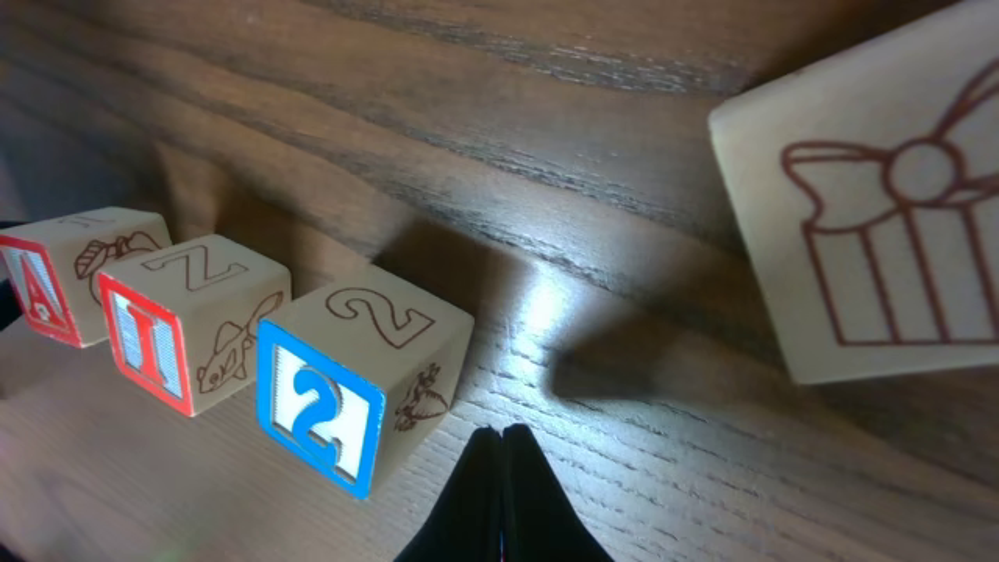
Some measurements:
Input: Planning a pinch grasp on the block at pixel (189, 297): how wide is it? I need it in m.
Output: Around 0.043 metres across.
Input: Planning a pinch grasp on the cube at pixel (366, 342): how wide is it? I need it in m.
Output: Around 0.041 metres across.
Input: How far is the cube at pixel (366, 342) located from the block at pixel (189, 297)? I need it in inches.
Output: roughly 1.9 inches
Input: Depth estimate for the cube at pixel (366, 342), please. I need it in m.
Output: 0.091 metres.
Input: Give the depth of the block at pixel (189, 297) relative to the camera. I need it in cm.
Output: Roughly 11.1 centimetres.
